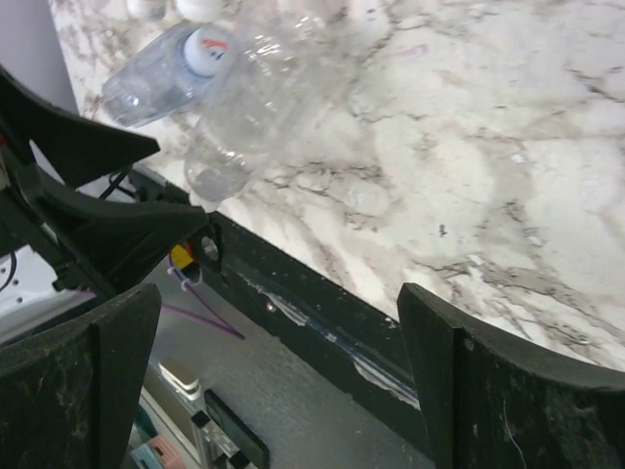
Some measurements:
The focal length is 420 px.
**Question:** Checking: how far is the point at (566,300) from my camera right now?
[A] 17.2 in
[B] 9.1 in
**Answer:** B

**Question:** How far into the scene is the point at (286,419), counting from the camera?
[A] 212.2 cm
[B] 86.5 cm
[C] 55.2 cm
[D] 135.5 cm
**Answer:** C

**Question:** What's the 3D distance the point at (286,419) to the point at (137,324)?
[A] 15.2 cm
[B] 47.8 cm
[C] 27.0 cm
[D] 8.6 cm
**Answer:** B

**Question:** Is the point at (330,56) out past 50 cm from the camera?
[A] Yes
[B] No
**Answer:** B

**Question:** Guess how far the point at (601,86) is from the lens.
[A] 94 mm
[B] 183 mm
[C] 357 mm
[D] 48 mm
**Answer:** B

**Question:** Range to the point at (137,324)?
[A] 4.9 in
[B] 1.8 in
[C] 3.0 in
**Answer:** A

